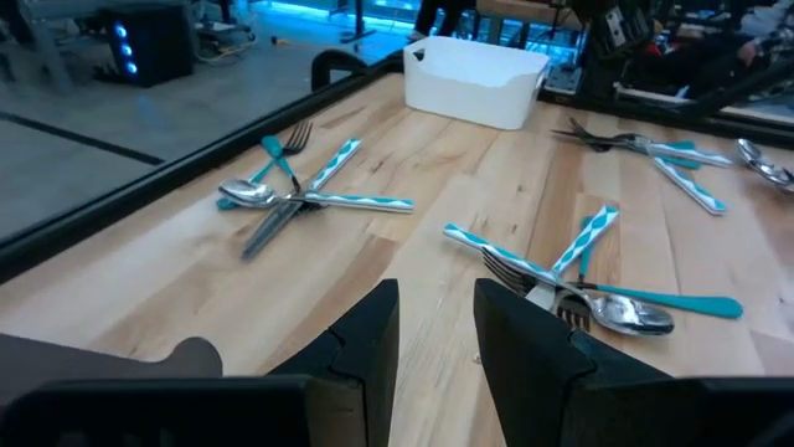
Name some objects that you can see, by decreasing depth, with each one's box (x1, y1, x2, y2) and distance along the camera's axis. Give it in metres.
1. black computer tower: [103, 4, 194, 88]; 3.003 m
2. white plastic bin: [403, 36, 548, 130]; 0.541 m
3. teal handled fork: [569, 118, 733, 168]; 0.536 m
4. silver spoon: [736, 139, 794, 191]; 0.520 m
5. teal handled fork: [216, 122, 311, 210]; 0.496 m
6. silver spoon: [218, 179, 413, 212]; 0.366 m
7. silver table knife: [241, 139, 361, 261]; 0.363 m
8. teal handled spoon: [444, 224, 674, 335]; 0.306 m
9. teal handled fork: [444, 224, 743, 319]; 0.306 m
10. silver table knife: [525, 205, 619, 310]; 0.301 m
11. silver fork: [483, 250, 591, 332]; 0.295 m

